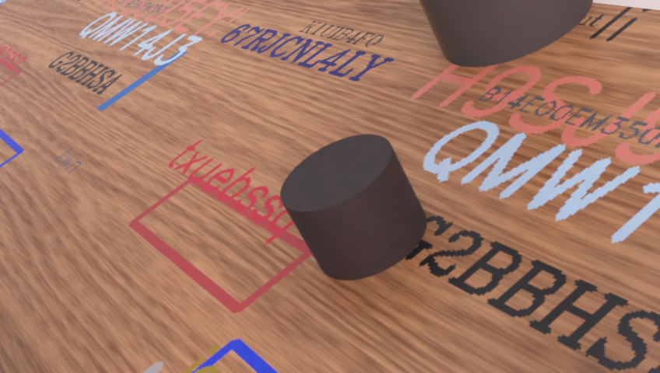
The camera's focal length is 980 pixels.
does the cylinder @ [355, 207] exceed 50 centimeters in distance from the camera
No.
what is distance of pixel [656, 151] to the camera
27.2 centimeters.
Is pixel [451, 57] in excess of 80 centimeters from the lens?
No.
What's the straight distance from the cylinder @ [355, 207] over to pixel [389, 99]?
10.7 centimeters.
